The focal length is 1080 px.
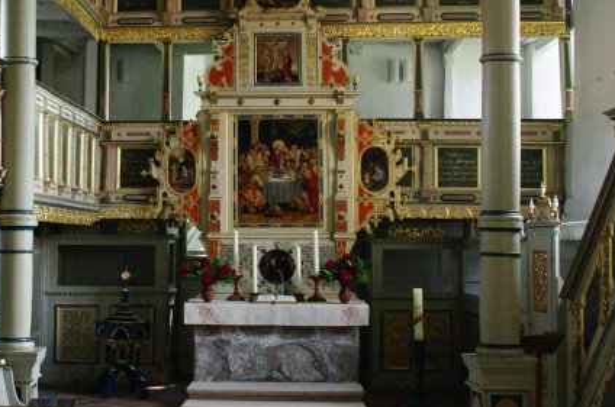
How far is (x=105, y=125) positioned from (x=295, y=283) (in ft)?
13.2

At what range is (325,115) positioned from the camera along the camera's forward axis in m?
16.3

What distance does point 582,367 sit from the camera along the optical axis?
1143cm

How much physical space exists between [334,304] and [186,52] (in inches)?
281

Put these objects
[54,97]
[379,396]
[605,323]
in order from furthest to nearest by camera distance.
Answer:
[379,396]
[54,97]
[605,323]

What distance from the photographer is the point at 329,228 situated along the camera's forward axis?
16175 mm

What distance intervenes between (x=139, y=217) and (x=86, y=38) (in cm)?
321

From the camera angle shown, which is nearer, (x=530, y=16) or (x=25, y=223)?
(x=25, y=223)

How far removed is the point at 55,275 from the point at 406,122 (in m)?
6.38

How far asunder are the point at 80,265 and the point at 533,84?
8.39 meters

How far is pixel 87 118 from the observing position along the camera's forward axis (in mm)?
15673

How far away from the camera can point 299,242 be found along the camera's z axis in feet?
52.3

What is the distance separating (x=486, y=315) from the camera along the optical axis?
1113 centimetres

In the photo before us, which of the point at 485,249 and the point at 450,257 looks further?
the point at 450,257

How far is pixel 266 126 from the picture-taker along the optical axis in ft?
53.5

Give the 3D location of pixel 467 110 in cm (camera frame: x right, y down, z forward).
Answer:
(298, -175, 2034)

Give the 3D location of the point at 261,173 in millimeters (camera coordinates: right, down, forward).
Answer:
(-694, -464, 16243)

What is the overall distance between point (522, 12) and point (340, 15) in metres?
2.89

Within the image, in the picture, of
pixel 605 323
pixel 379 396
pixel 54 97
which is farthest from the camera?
pixel 379 396

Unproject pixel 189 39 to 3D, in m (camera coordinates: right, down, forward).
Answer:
(-1.96, -2.71, 17.62)

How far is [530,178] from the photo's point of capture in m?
17.0

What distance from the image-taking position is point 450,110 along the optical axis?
65.5ft

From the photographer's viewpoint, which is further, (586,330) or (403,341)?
(403,341)
